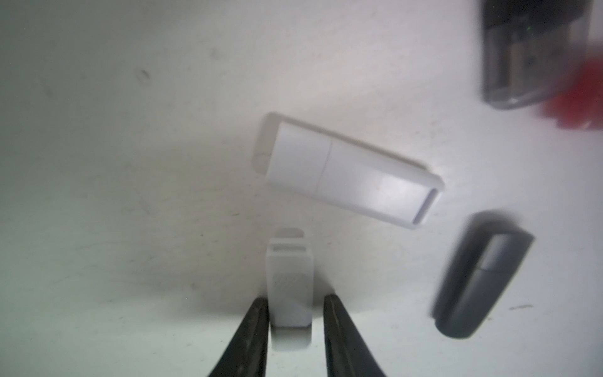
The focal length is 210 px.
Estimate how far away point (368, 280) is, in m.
0.089
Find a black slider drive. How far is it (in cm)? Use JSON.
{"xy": [493, 252], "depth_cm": 7.3}
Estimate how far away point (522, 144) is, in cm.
6.5
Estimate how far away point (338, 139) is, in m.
0.063
